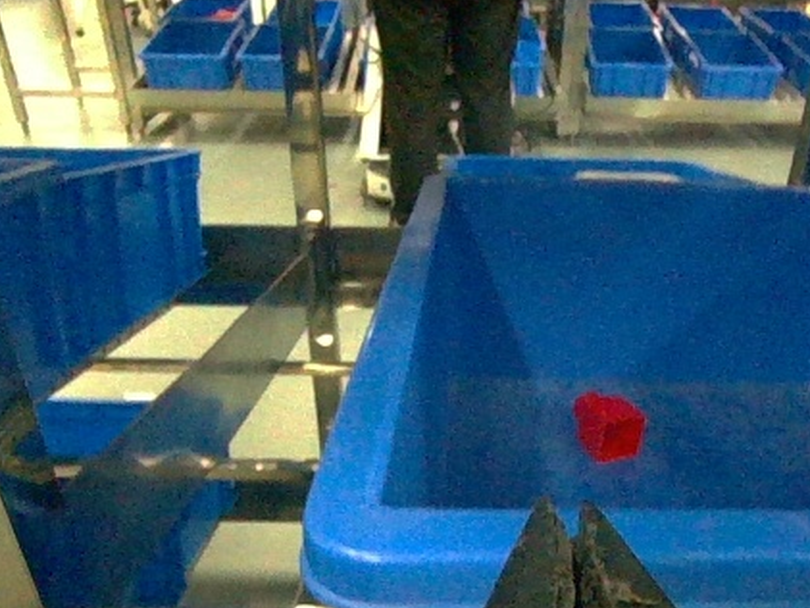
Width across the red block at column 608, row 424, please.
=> It measures about 0.050 meters.
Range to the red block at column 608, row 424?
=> That's 0.518 meters.
